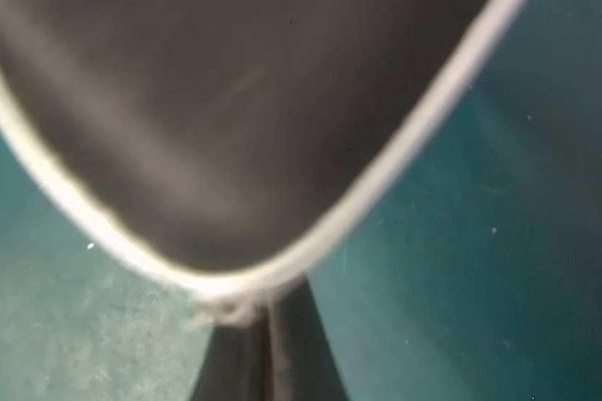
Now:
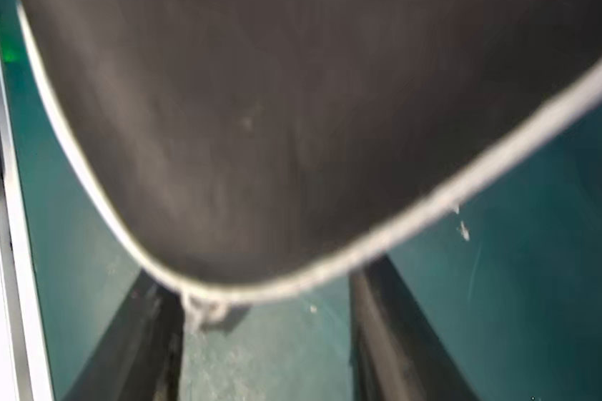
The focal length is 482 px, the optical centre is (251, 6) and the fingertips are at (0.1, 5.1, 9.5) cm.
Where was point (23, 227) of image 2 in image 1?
out of view
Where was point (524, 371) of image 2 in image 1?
[389, 320]
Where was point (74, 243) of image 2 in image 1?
out of view
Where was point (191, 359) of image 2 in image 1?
out of view
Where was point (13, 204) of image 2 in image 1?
out of view
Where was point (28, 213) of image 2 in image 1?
out of view
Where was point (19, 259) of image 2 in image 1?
out of view
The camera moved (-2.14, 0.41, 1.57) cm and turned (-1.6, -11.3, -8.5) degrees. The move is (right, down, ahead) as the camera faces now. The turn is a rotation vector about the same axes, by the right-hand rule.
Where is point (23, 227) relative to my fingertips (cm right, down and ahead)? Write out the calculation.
In image 1: out of view, so can't triangulate
Depth ~ 28.3 cm
Right of the camera ~ -13.4 cm
Down from the camera ~ 12.2 cm
From the fingertips = (right, down, depth) - fingertips = (-13.4, 12.2, 28.3) - (0.1, 5.1, 9.5) = (-13.5, 7.1, 18.8) cm
If I closed now, would that point be between the fingertips? no
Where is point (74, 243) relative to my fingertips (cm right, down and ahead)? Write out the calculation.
In image 1: out of view, so can't triangulate
Depth ~ 26.7 cm
Right of the camera ~ -9.8 cm
Down from the camera ~ 12.3 cm
From the fingertips = (right, down, depth) - fingertips = (-9.8, 12.3, 26.7) - (0.1, 5.1, 9.5) = (-9.9, 7.2, 17.2) cm
If I closed now, would that point be between the fingertips? no
